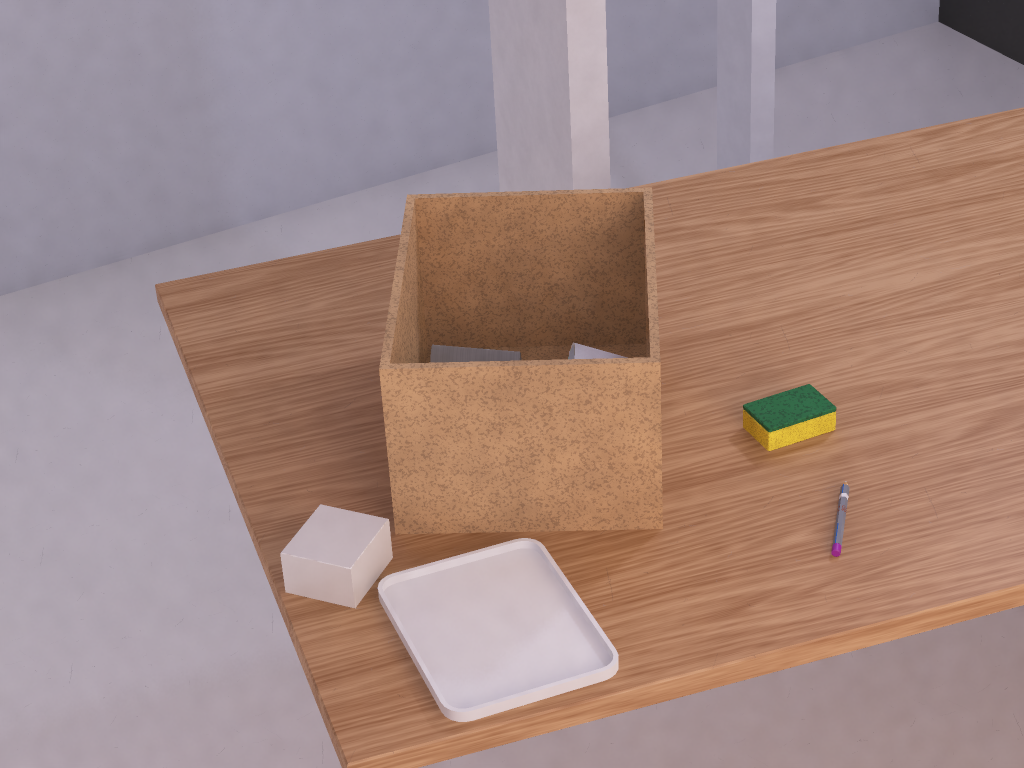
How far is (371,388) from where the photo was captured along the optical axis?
2634 millimetres

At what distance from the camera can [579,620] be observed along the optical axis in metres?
2.23

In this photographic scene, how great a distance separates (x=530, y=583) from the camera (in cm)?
228.4

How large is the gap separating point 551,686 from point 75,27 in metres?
2.68

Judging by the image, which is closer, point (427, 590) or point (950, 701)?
point (427, 590)

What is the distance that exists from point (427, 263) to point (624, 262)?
0.24 meters

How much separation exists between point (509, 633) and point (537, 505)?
18.6cm

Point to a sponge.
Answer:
(789,417)

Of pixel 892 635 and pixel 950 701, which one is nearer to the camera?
pixel 892 635

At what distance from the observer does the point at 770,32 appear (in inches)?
157.87

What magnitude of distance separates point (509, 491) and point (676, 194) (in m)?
0.83

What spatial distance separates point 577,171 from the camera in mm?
3489

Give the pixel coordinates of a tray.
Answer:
(496, 629)

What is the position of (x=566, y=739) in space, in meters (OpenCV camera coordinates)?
(0.086, 0.559, 3.324)

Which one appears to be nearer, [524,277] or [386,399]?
[386,399]

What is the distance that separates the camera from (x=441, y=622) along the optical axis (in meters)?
2.24

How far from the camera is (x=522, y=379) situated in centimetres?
225.8

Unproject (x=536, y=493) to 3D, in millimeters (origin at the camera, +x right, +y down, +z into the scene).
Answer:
(27, 121, 2339)

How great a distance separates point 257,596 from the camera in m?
3.67
